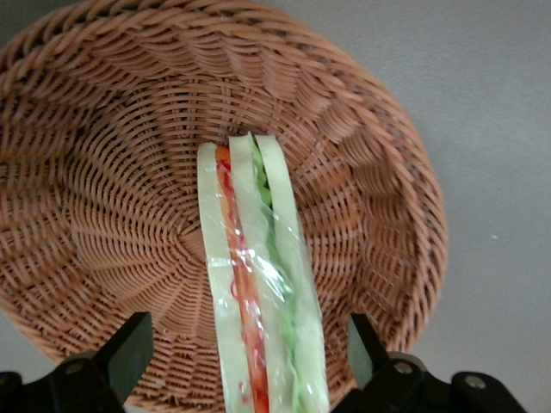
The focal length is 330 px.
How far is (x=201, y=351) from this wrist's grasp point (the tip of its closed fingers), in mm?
147

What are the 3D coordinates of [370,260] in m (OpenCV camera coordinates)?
(0.063, 0.034, 0.227)

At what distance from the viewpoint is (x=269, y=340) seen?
6.10 inches

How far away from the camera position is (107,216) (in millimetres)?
236

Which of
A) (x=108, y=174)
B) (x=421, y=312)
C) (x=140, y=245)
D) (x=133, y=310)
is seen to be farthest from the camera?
(x=133, y=310)

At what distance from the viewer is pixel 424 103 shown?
0.199m

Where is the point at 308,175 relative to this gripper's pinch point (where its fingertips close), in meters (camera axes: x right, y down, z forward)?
(0.031, -0.075, 0.047)

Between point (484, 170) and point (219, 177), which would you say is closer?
point (219, 177)

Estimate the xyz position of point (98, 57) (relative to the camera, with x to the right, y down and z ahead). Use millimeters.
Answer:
(-92, -79, 171)

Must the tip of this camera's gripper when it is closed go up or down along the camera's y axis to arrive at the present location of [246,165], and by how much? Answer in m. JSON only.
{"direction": "up", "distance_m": 0.077}

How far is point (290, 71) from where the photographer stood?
16.2 centimetres

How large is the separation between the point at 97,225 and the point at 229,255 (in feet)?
0.433

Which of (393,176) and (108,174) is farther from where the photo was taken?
(108,174)

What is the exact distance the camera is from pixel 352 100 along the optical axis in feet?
0.498

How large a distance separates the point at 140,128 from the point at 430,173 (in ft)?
0.558

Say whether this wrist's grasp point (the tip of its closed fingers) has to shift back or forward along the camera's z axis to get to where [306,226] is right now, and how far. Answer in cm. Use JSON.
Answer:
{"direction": "forward", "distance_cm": 6.1}

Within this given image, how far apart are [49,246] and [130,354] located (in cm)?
16.6

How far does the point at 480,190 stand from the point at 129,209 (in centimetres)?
23.8

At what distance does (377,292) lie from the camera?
0.730 ft

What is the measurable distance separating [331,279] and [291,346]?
0.309 ft

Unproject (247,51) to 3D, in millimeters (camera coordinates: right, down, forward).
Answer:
(-14, -75, 156)

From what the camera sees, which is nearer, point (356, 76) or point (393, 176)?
point (356, 76)

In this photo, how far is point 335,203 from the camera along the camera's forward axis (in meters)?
0.218

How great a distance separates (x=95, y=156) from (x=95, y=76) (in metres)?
0.056

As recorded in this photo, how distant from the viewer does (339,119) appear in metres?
0.175

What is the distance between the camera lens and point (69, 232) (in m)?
0.250

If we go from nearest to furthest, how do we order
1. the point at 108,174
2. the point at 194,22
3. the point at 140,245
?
the point at 194,22 < the point at 108,174 < the point at 140,245
